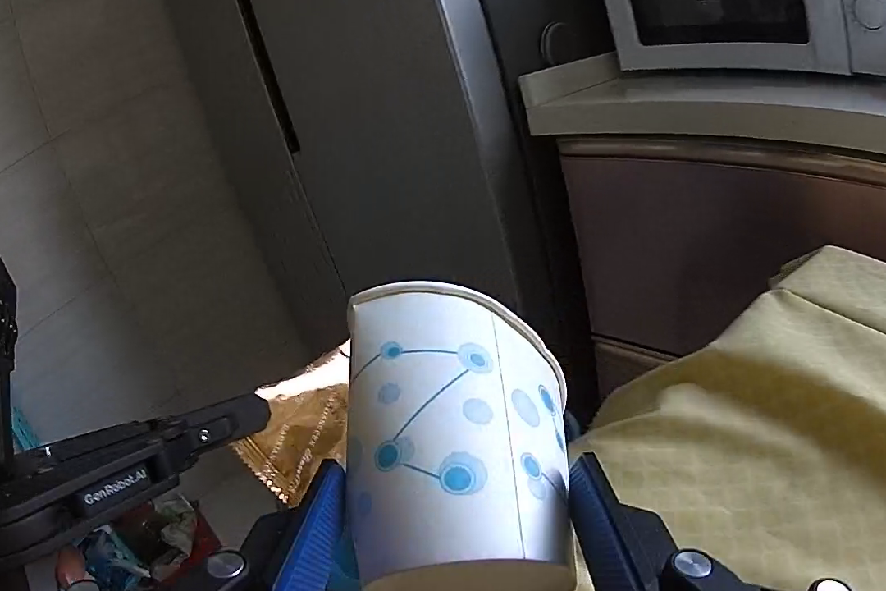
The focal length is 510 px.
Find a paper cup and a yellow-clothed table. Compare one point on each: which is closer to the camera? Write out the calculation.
Paper cup: at (452, 442), depth: about 10.6 cm
Yellow-clothed table: at (862, 475), depth: about 16.4 cm
Comparison: 10.6 < 16.4
Closer: paper cup
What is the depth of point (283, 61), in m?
0.776
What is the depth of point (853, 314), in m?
0.244
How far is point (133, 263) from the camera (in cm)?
111.8
